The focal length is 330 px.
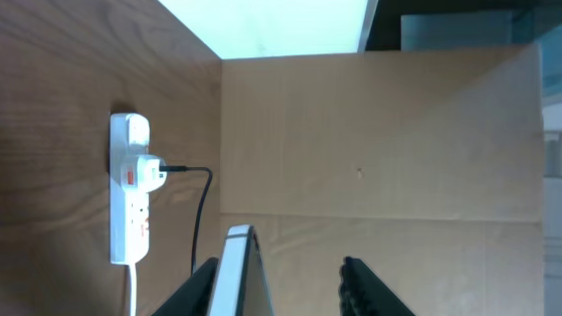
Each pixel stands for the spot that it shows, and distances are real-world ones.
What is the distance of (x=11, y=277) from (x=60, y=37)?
247 mm

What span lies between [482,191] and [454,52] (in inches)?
12.88

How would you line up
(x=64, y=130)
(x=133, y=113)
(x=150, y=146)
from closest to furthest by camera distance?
(x=64, y=130) < (x=133, y=113) < (x=150, y=146)

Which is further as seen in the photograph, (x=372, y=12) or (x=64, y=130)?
(x=372, y=12)

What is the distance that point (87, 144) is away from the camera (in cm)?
39.8

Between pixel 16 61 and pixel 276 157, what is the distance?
58.4 centimetres

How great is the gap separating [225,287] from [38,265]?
0.352 metres

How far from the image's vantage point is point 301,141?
0.822m

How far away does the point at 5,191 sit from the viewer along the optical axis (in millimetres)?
296

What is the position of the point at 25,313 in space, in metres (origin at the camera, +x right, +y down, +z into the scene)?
(-0.247, 0.150, 0.316)

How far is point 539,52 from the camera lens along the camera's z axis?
2.342 feet

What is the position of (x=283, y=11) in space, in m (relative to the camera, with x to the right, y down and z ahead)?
(0.004, -0.271, 0.606)

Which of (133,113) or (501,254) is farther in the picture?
(501,254)

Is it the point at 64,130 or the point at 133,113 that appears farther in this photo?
the point at 133,113

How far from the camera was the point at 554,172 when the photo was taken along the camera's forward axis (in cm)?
234.5

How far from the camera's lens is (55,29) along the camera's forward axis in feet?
1.151

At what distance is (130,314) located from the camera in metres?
0.469

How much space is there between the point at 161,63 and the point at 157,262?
0.339 meters

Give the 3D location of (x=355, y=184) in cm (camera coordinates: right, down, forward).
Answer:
(18.1, 6.5, 79.2)

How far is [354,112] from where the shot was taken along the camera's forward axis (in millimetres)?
798

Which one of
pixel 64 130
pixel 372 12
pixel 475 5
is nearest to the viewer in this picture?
pixel 64 130

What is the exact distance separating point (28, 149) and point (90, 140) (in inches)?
3.32

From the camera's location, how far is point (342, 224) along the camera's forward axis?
0.794 m
